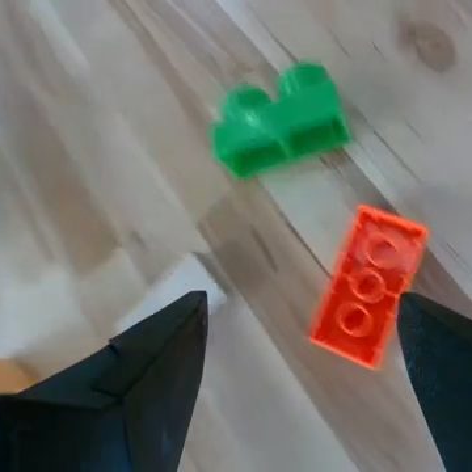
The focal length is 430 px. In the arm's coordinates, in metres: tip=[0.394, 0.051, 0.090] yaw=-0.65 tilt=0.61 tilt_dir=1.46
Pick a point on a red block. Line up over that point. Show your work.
Red block: at (367, 285)
Going straight down, the gripper lands at: (357, 312)
Gap right in the picture ≈ 0.004 m
Gap up in the picture ≈ 0.012 m
Picture right, in the arm's axes = (cos(yaw), sin(yaw)) = (cos(-0.65), sin(-0.65)) = (0.796, -0.605)
Picture up, in the arm's axes = (-sin(yaw), cos(yaw)) = (0.605, 0.796)
Move = gap right * picture right + gap up * picture up = 0.004 * (0.796, -0.605) + 0.012 * (0.605, 0.796) = (0.010, 0.007) m
New position = tip + move = (0.394, 0.051) + (0.010, 0.007) = (0.404, 0.058) m
Length of the move = sqrt(0.010^2 + 0.007^2) = 0.012 m
Lined up to begin with (within 0.02 m)? 0.012 < 0.02, so yes
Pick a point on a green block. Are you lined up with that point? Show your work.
Green block: at (279, 119)
Going straight down, the gripper lands at: (357, 312)
Gap right in the picture ≈ -0.030 m
Gap up in the picture ≈ 0.088 m
Picture right, in the arm's axes = (cos(yaw), sin(yaw)) = (cos(-0.65), sin(-0.65)) = (0.796, -0.605)
Picture up, in the arm's axes = (-sin(yaw), cos(yaw)) = (0.605, 0.796)
Move = gap right * picture right + gap up * picture up = -0.030 * (0.796, -0.605) + 0.088 * (0.605, 0.796) = (0.029, 0.088) m
New position = tip + move = (0.394, 0.051) + (0.029, 0.088) = (0.423, 0.139) m
Length of the move = sqrt(0.029^2 + 0.088^2) = 0.093 m
Lined up (within 0.02 m)? 0.093 >= 0.02, so no
